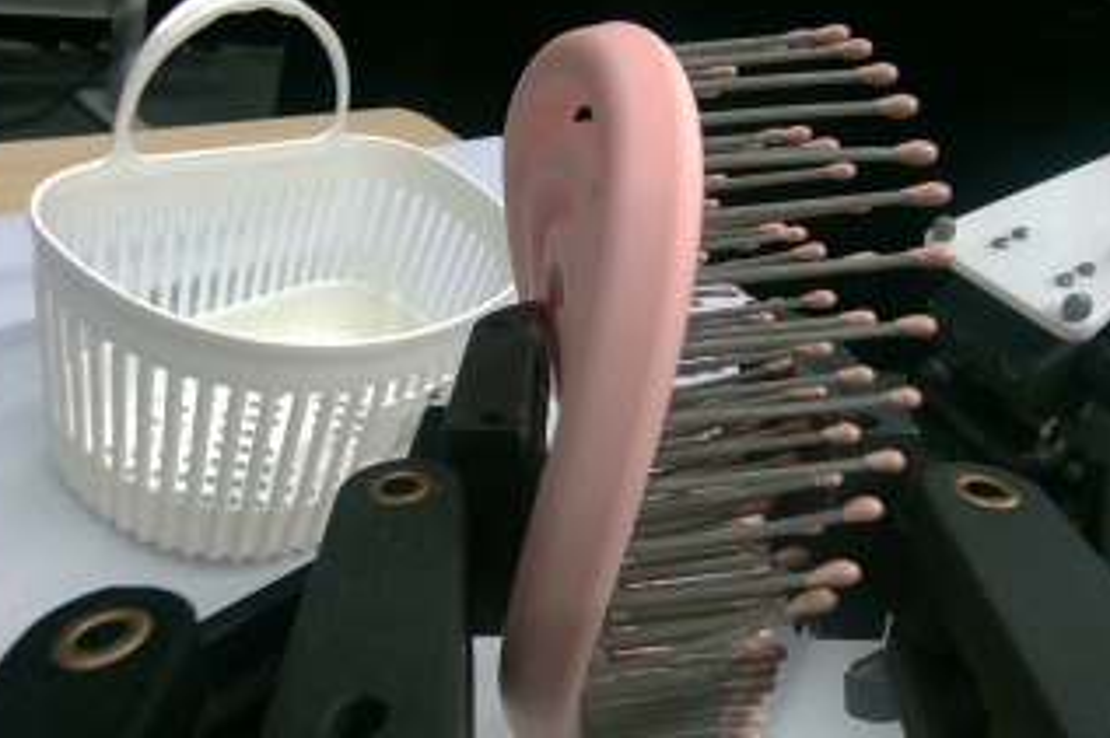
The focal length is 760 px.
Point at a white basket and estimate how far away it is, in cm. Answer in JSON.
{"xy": [271, 278], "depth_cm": 31.5}
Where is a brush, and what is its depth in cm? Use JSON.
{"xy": [663, 138], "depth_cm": 6.4}
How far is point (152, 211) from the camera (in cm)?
25.1
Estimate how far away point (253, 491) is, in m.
0.229
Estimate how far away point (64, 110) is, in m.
1.690
